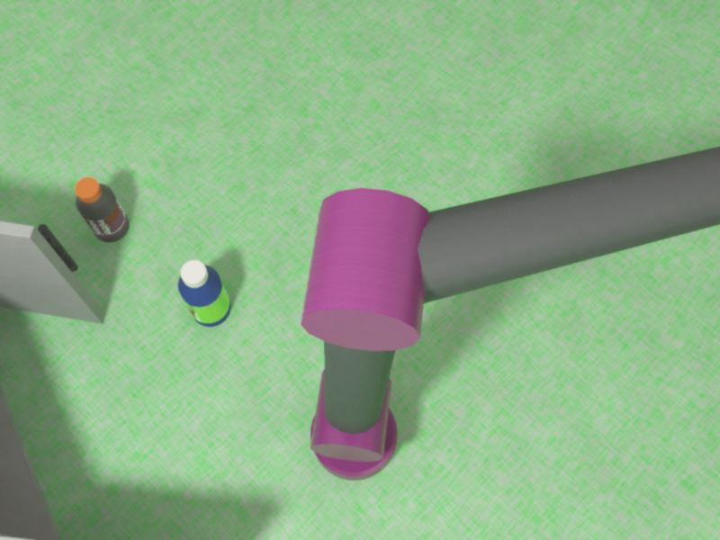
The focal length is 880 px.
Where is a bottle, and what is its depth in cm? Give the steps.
Pixel: (203, 293)
Edges: (184, 303), (222, 284)
Span in pixels = √((222 − 184)² + (303 − 284)²) = 42 px
Real span ≈ 5.1 cm
Depth = focal length × real span ÷ span in pixels = 880 × 5.1 ÷ 42 = 106.9 cm
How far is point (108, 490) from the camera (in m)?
1.065
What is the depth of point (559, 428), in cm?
108.4
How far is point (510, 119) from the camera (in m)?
1.262
